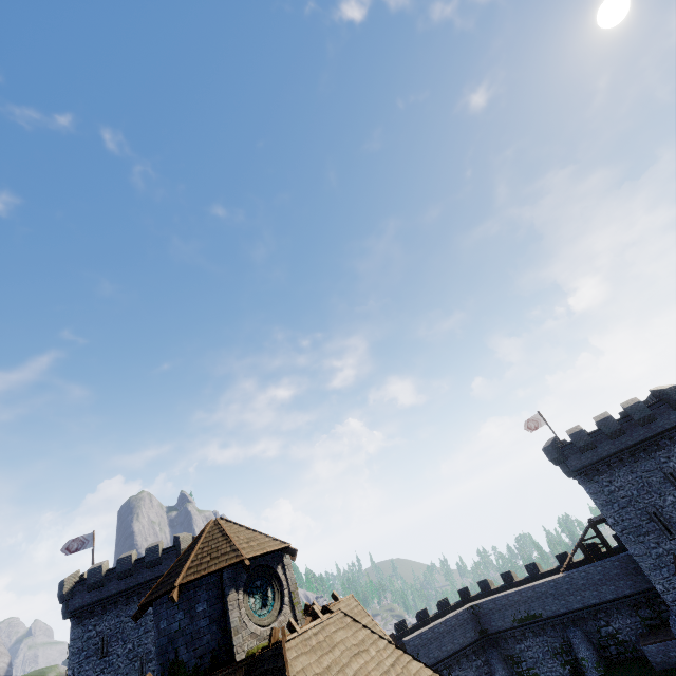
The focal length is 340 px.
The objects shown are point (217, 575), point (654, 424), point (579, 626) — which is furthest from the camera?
point (579, 626)

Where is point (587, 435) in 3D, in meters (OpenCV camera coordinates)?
(22.69, 8.88, 30.70)

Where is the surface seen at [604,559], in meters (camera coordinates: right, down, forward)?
(24.93, 20.68, 31.59)

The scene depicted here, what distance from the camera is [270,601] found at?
533 inches

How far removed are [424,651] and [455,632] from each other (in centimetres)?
382

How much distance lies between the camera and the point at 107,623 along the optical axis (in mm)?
30812

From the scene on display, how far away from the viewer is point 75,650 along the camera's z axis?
29.6m

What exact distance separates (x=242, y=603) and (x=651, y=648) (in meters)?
35.0

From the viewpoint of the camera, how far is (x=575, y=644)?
30.5 m

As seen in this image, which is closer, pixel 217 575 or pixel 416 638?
pixel 217 575

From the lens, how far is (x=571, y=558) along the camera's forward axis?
33.1 meters

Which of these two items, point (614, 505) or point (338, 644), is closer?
point (338, 644)

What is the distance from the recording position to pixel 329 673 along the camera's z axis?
33.7 feet

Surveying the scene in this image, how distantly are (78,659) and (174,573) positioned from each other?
1154 inches

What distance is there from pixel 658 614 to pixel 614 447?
13981 mm

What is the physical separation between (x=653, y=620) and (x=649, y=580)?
315 cm

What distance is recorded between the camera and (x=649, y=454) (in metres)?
28.6

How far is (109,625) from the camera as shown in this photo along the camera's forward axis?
3073 centimetres

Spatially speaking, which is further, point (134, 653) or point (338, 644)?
point (134, 653)

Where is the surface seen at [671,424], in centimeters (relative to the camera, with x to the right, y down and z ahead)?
(2764, 714, 2803)

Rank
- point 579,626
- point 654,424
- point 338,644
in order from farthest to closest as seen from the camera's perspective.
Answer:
point 579,626
point 654,424
point 338,644

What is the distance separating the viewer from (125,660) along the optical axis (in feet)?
96.8

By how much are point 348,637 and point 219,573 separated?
5.15 m
